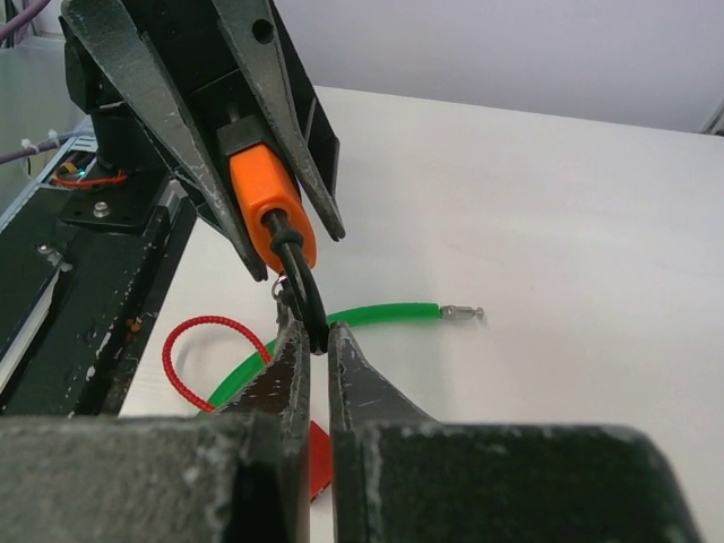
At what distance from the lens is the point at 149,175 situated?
0.43m

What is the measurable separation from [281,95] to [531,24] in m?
0.62

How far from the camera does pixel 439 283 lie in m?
0.41

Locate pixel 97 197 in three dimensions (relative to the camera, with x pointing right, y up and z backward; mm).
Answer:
(-230, 65, -405)

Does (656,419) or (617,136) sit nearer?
(656,419)

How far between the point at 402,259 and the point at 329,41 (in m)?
0.41

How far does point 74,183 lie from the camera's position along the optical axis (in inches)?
16.09

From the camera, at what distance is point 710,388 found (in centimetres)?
37.1

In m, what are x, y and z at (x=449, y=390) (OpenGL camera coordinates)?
(0.058, -0.080, -0.332)

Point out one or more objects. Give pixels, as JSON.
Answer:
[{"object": "red coiled cord", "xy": [167, 353]}, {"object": "green cable", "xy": [381, 313]}]

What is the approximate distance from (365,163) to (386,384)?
452 mm

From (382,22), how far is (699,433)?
585mm

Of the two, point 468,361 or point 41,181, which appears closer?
point 468,361

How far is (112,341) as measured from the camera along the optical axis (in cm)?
31.9

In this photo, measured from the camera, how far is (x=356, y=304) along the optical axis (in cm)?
37.6

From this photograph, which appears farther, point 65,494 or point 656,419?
point 656,419

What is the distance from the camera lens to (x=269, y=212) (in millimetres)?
148

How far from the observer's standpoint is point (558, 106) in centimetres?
75.7
